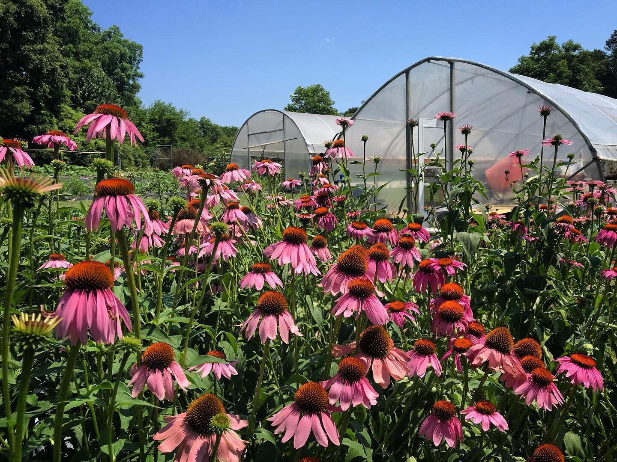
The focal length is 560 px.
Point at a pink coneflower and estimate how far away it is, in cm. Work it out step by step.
Position in the image: (90, 305)
Edge pixels: (84, 261), (95, 341)
Size in the image = √((95 - 84)² + (341 - 261)²) = 81 px
Physical size ≈ 7.3 cm
Depth = focal length × physical size / size in the image = 560 × 7.3 / 81 = 50.5 cm
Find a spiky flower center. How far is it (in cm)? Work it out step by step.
Position in the image: (89, 276)
Edge pixels: (64, 276), (113, 276)
Size in the image = 113 - 64 = 49 px
Physical size ≈ 4.4 cm
Depth = focal length × physical size / size in the image = 560 × 4.4 / 49 = 50.3 cm
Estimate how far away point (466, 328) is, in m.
0.603
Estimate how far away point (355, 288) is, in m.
0.558
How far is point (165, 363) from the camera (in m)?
0.531
